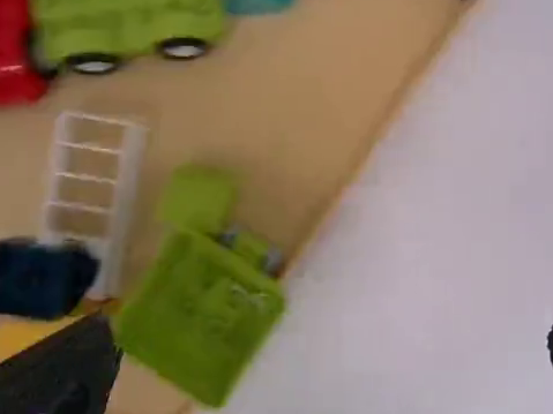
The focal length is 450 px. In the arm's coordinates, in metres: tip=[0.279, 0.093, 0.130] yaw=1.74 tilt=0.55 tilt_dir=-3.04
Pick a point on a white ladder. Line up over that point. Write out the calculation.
White ladder: at (95, 179)
Going straight down, the gripper lands at: (322, 258)
Offset right in the picture ≈ -0.126 m
Offset up in the picture ≈ 0.046 m
Picture right, in the arm's axes = (cos(yaw), sin(yaw)) = (cos(1.74), sin(1.74)) = (-0.168, 0.986)
Picture up, in the arm's axes = (-sin(yaw), cos(yaw)) = (-0.986, -0.168)
Move = offset right · picture right + offset up · picture up = -0.126 · (-0.168, 0.986) + 0.046 · (-0.986, -0.168) = (-0.024, -0.132) m
Goal = tip + move = (0.279, 0.093) + (-0.024, -0.132) = (0.255, -0.039) m
Length of the move = √((-0.024)² + (-0.132)²) = 0.134 m
Lined up before moving (within 0.02 m)? 0.134 ≥ 0.02, so no
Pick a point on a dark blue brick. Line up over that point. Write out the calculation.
Dark blue brick: at (35, 278)
Going straight down, the gripper lands at: (322, 258)
Offset right in the picture ≈ -0.132 m
Offset up in the picture ≈ -0.003 m
Picture right, in the arm's axes = (cos(yaw), sin(yaw)) = (cos(1.74), sin(1.74)) = (-0.168, 0.986)
Picture up, in the arm's axes = (-sin(yaw), cos(yaw)) = (-0.986, -0.168)
Move = offset right · picture right + offset up · picture up = -0.132 · (-0.168, 0.986) + (-0.003) · (-0.986, -0.168) = (0.025, -0.130) m
Goal = tip + move = (0.279, 0.093) + (0.025, -0.130) = (0.304, -0.037) m
Length of the move = √(0.025² + (-0.130)²) = 0.132 m
Lined up before moving (within 0.02 m)? 0.132 ≥ 0.02, so no
